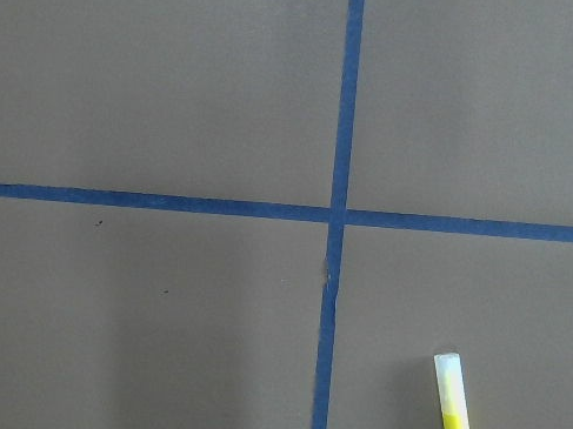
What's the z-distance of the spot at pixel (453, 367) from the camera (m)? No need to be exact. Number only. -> 0.35
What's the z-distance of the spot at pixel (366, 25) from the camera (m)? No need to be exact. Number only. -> 0.36
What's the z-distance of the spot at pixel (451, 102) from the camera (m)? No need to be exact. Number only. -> 0.36
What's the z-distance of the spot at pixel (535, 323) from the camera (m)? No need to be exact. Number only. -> 0.35
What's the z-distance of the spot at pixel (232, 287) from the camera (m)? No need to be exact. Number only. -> 0.36
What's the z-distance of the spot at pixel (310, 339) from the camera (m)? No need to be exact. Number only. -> 0.36
